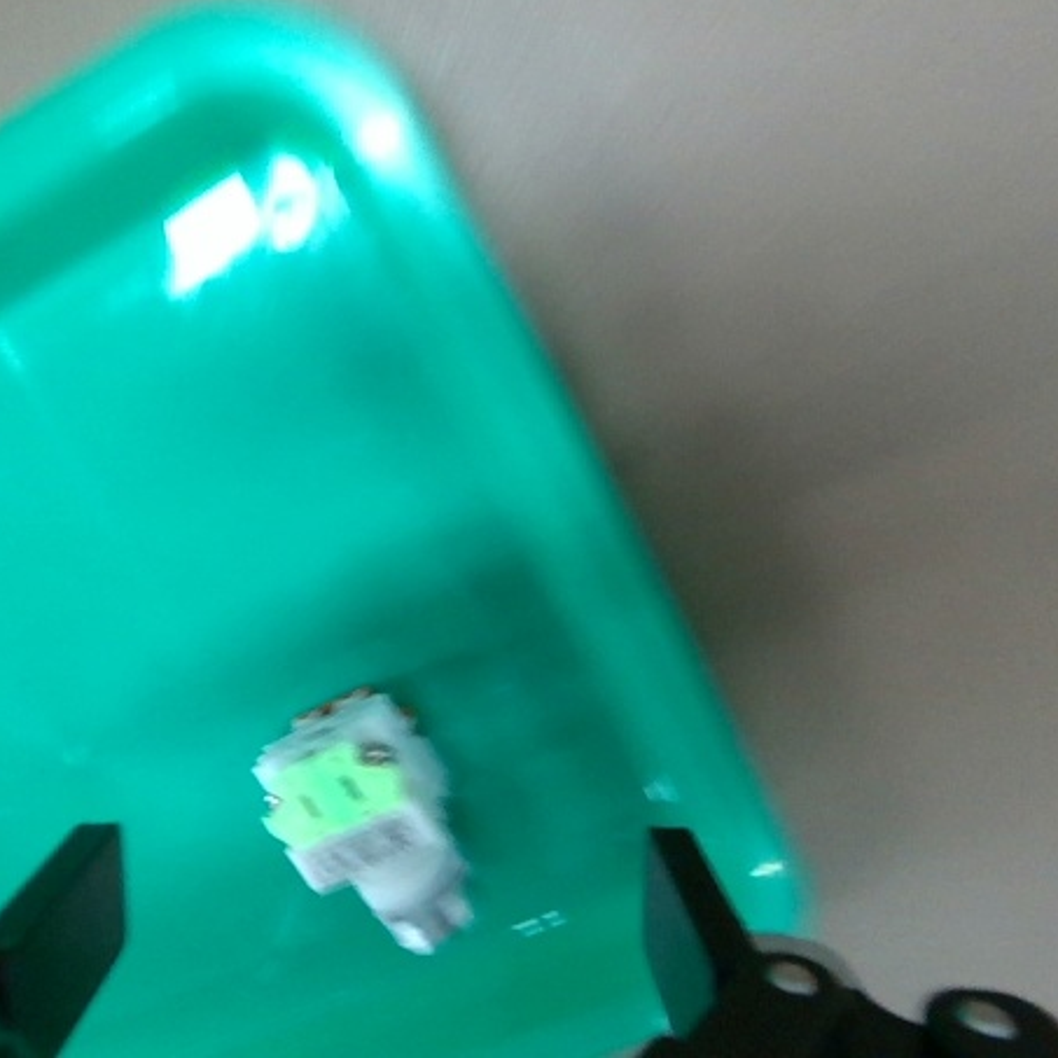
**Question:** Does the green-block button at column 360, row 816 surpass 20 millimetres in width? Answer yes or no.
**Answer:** Yes.

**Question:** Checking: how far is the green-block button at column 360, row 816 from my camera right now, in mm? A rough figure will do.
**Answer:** 216 millimetres.

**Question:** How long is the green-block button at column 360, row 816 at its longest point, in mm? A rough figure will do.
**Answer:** 69 millimetres.

